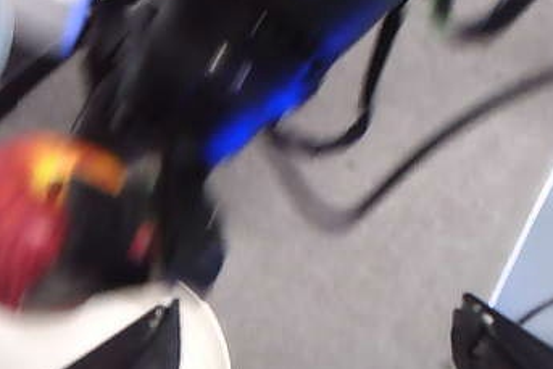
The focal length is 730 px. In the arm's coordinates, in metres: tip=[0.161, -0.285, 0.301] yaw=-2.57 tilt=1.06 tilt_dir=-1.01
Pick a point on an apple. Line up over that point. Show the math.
Apple: at (20, 223)
Where the gripper would land: below the picture
Gap right in the picture ≈ -0.094 m
Gap up in the picture ≈ 0.074 m
Picture right, in the arm's axes = (cos(yaw), sin(yaw)) = (cos(-2.57), sin(-2.57)) = (-0.841, -0.541)
Picture up, in the arm's axes = (-sin(yaw), cos(yaw)) = (0.541, -0.841)
Move = gap right × picture right + gap up × picture up = -0.094 × (-0.841, -0.541) + 0.074 × (0.541, -0.841) = (0.119, -0.011) m
New position = tip + move = (0.161, -0.285) + (0.119, -0.011) = (0.280, -0.296) m
Length of the move = √(0.119² + (-0.011)²) = 0.120 m
Lined up to begin with (within 0.02 m)? 0.120 ≥ 0.02, so no
